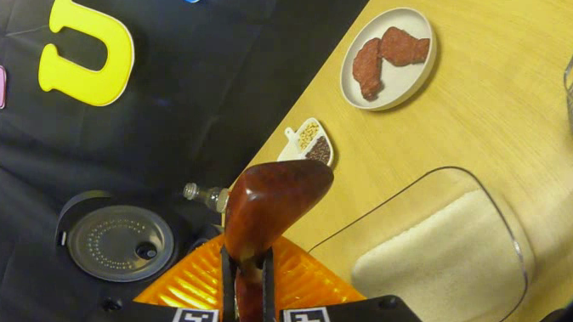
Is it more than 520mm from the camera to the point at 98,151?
yep
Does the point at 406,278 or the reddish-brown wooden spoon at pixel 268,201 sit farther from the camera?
point at 406,278
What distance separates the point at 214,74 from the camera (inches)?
27.2
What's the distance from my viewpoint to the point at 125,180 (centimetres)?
86.8
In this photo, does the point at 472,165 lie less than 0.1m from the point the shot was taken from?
nope
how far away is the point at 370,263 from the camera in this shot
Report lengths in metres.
0.326
